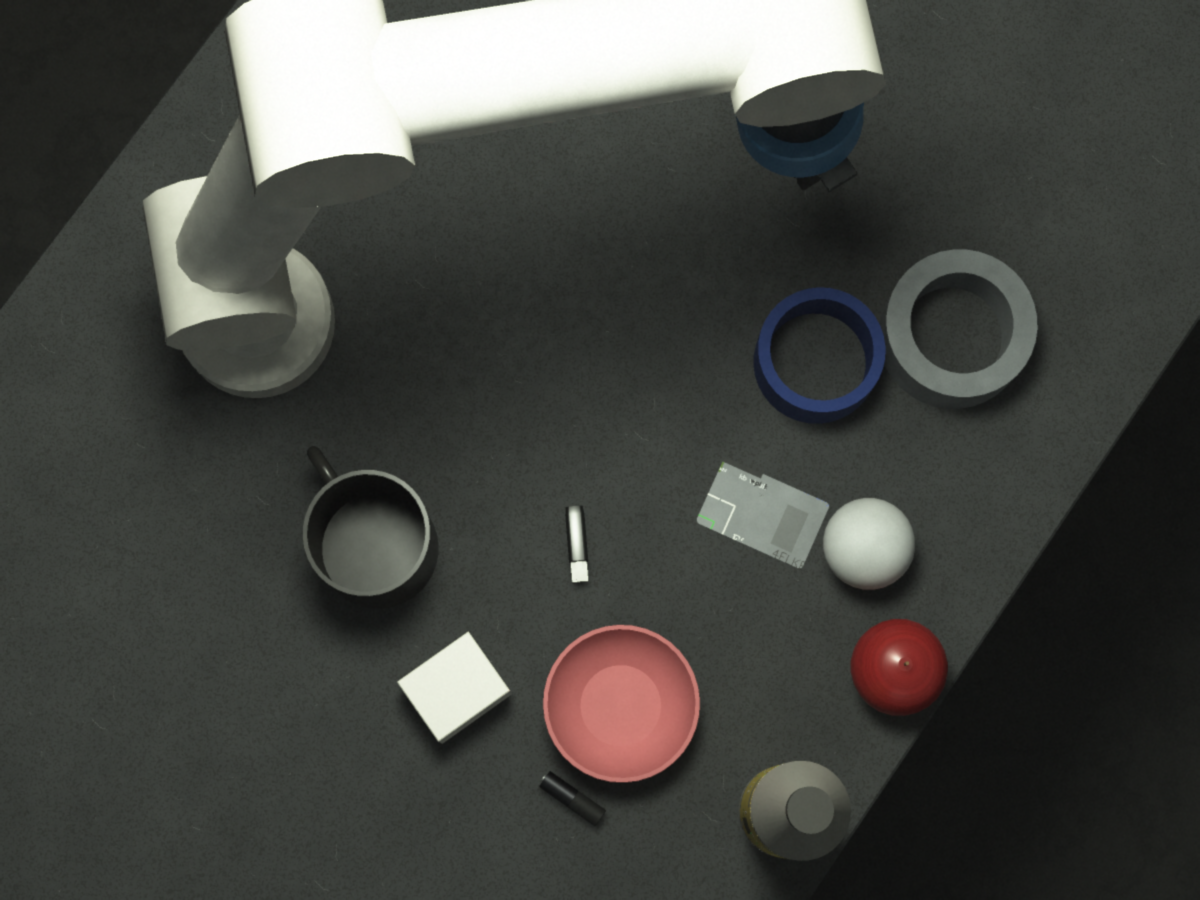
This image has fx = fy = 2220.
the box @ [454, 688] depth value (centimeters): 159
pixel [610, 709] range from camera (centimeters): 163
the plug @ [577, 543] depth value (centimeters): 164
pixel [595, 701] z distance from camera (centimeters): 163
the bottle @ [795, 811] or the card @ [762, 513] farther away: card
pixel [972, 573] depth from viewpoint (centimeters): 165
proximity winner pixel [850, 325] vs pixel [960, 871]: pixel [850, 325]
